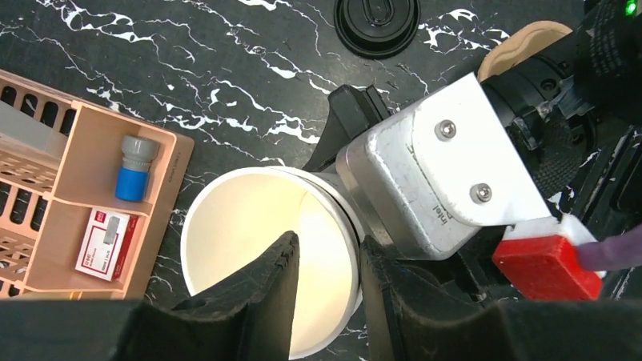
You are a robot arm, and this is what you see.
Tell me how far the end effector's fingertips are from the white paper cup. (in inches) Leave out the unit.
1.6
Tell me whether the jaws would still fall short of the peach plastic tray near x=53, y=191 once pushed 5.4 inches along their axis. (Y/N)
N.
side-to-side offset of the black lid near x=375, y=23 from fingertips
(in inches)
right 1.8
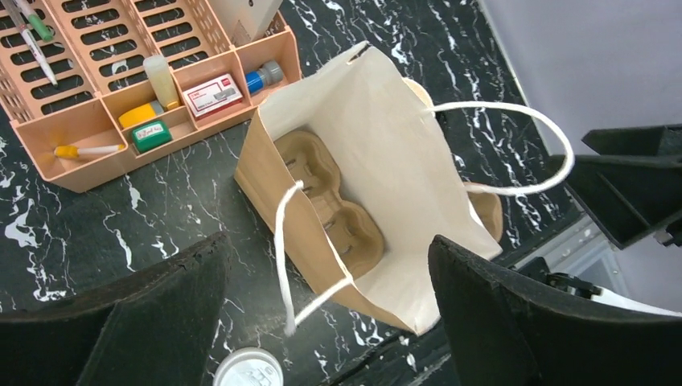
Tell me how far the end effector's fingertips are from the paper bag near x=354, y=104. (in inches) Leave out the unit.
9.5
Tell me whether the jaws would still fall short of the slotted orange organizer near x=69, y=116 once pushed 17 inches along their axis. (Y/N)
N.
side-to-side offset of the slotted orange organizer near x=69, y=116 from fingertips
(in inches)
left 11.3
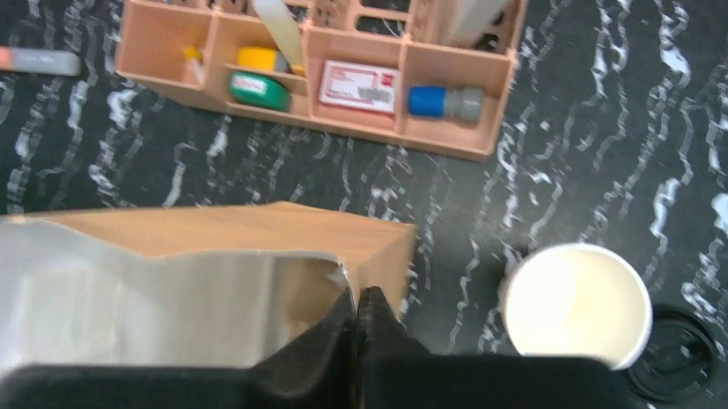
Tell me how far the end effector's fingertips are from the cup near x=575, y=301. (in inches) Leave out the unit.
7.2
